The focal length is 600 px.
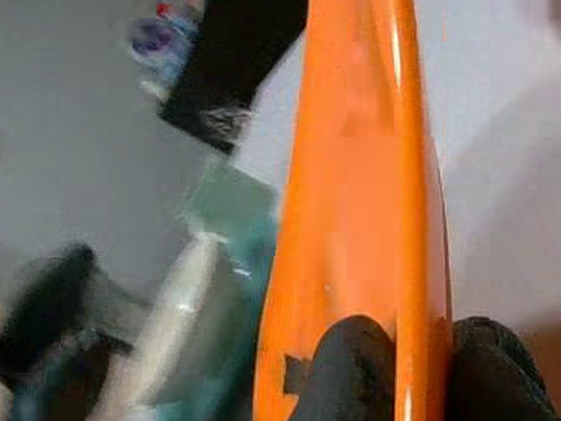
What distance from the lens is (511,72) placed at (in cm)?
27.0

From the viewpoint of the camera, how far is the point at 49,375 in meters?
0.27

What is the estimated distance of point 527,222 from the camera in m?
0.22

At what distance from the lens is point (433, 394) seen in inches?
2.55

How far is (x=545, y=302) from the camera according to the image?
0.19m

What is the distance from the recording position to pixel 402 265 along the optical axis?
0.07 metres

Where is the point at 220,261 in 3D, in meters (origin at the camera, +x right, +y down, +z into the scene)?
(-0.043, 0.037, 0.448)

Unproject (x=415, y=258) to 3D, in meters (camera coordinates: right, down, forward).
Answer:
(0.015, 0.005, 0.067)

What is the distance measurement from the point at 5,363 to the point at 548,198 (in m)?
0.25

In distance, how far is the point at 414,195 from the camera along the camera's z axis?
0.07 m

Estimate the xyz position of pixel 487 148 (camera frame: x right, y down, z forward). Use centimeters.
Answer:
(9.2, -2.8, 26.3)

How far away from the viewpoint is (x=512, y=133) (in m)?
0.25

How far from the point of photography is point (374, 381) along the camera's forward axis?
6.8 centimetres
